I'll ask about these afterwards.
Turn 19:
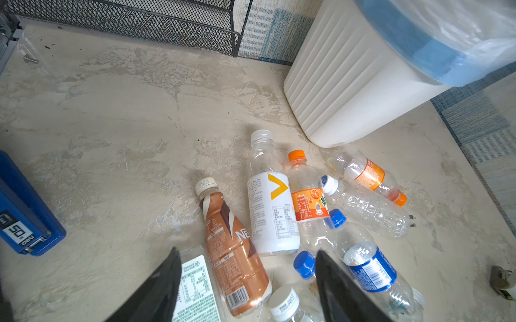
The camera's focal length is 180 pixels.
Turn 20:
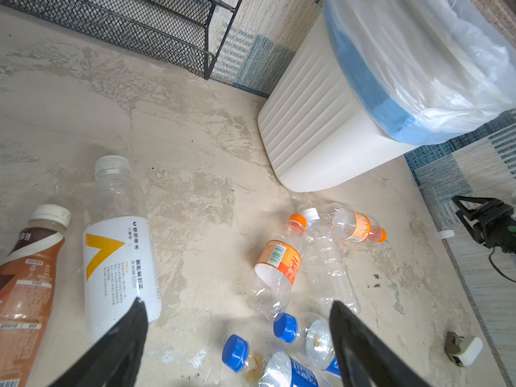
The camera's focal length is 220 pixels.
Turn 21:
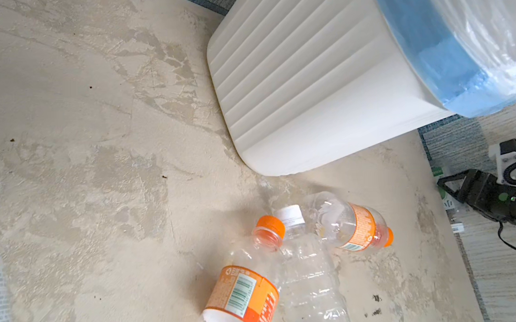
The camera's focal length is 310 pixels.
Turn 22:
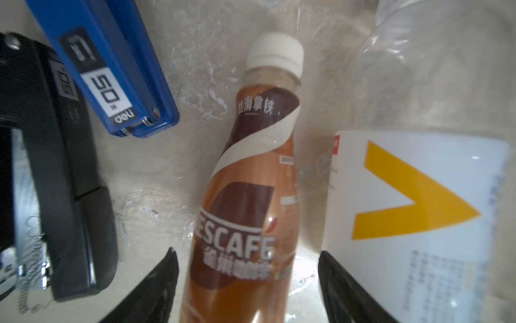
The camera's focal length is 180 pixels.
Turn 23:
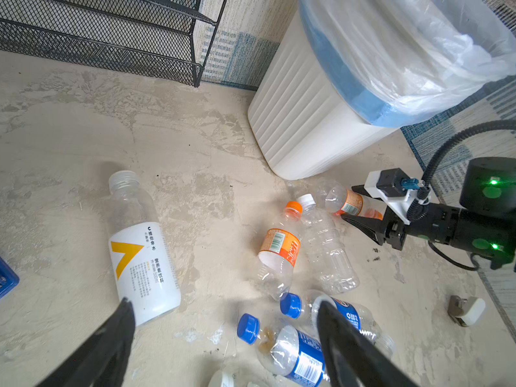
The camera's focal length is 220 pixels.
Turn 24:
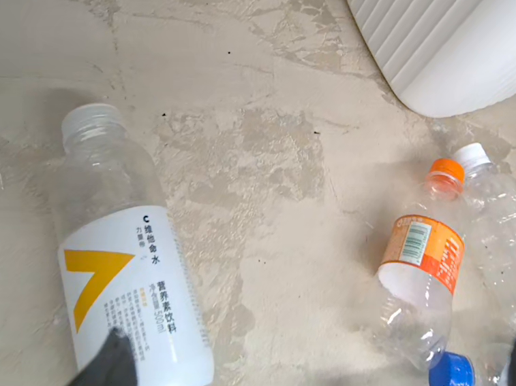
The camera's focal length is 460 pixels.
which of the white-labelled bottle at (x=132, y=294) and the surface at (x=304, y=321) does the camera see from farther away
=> the surface at (x=304, y=321)
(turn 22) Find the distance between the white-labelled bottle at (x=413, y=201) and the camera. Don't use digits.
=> seven centimetres
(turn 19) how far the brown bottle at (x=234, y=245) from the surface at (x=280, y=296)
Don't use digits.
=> ten centimetres
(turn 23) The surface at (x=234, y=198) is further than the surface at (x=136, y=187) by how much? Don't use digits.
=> eleven centimetres
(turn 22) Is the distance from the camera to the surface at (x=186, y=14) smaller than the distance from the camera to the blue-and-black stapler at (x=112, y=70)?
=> nope
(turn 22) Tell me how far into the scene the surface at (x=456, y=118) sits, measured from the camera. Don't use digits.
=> thirteen centimetres
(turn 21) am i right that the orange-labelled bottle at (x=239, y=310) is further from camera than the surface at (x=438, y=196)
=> nope
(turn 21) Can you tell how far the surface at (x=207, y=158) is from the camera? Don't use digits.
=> thirty-five centimetres
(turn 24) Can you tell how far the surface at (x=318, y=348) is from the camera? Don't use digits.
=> thirty-five centimetres
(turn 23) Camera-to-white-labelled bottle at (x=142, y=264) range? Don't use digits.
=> twenty-three centimetres
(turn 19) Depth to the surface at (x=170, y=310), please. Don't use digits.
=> eight centimetres
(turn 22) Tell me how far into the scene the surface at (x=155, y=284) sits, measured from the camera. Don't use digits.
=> seven centimetres
